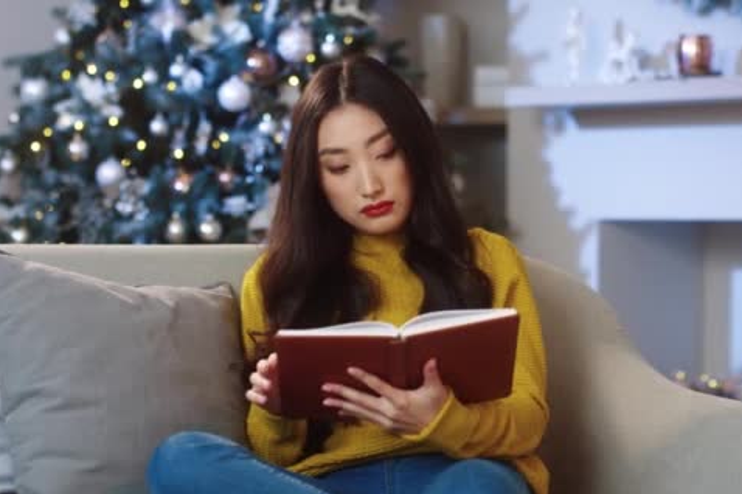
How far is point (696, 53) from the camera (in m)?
3.697
